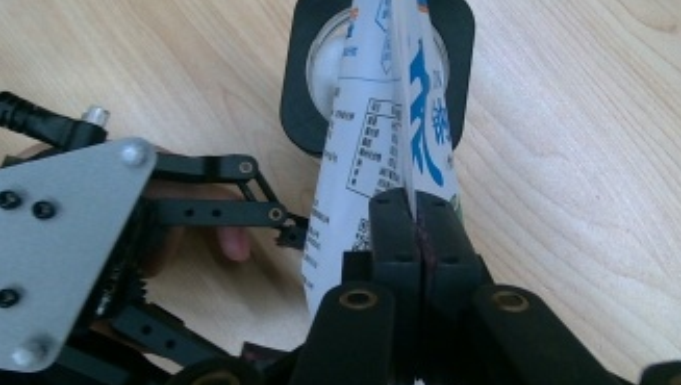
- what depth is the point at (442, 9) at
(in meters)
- About 0.180 m
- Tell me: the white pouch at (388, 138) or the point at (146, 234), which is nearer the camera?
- The white pouch at (388, 138)
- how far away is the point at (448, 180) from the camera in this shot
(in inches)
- About 4.8 in
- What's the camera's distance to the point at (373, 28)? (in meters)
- About 0.120 m
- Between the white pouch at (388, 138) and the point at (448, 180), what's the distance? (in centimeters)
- About 2.0 cm
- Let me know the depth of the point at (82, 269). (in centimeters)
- About 12.5 cm
